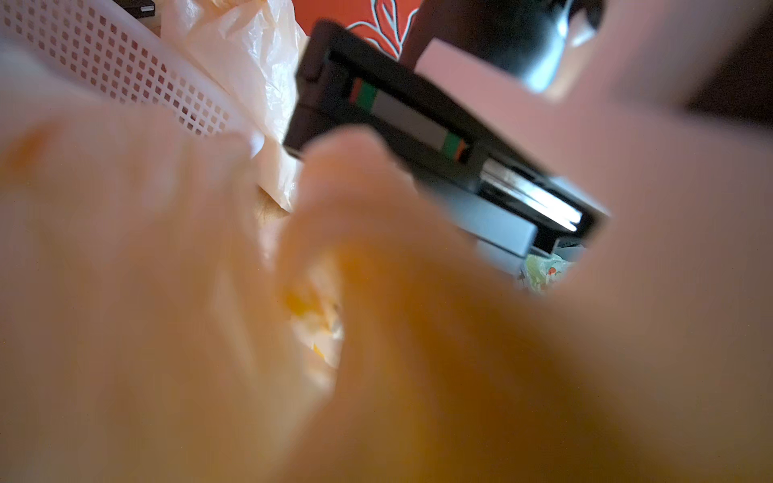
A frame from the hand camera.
I want to know how far the white basket at column 126, row 70 is from the camera. In centimeters, please. Answer: 30.9 centimetres
left/right distance from the fingertips to the white basket at column 126, row 70
In centimeters, please. Answer: Left: 30.3 centimetres
